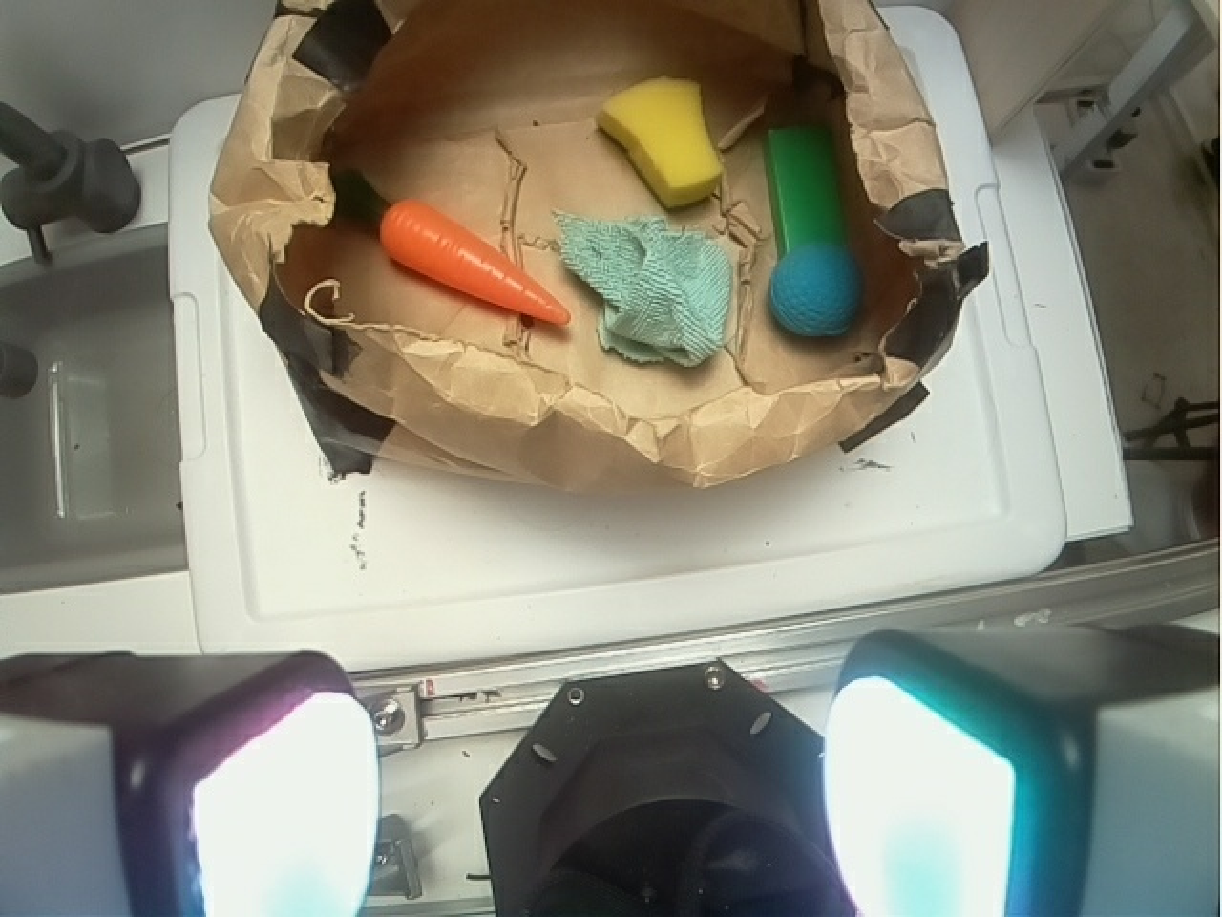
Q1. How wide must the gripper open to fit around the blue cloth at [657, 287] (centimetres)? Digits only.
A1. 6.3

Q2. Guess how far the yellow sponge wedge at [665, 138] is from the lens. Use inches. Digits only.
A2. 10.9

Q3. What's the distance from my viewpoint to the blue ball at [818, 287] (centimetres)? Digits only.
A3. 26.4

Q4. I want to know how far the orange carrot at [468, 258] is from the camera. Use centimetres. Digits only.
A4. 27.8

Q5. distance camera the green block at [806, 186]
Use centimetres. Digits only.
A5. 28.3

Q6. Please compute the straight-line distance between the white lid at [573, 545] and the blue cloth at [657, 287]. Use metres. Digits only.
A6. 0.120

